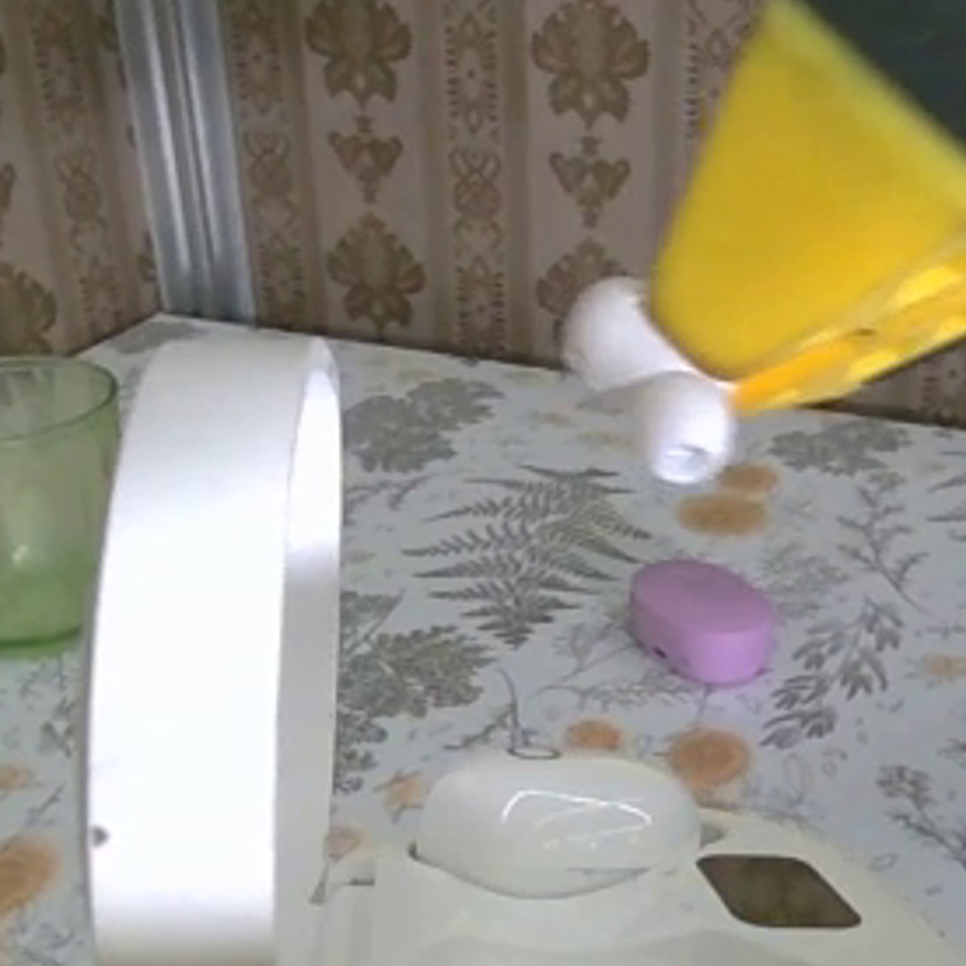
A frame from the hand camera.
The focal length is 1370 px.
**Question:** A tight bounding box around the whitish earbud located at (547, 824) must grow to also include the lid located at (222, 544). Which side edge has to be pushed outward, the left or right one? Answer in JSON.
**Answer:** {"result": "left"}

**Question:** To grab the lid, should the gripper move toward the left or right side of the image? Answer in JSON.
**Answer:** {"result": "left"}

